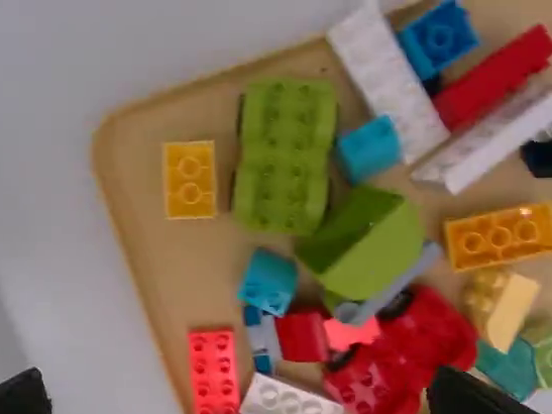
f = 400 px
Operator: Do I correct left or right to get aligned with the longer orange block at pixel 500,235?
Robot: right
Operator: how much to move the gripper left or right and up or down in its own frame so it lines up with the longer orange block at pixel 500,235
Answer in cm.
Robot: right 16.2 cm, down 2.8 cm
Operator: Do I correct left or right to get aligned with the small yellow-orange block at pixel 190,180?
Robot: left
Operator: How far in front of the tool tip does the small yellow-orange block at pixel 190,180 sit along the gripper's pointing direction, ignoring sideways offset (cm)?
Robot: 17.0 cm
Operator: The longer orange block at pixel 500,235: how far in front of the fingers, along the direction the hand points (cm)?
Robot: 15.0 cm
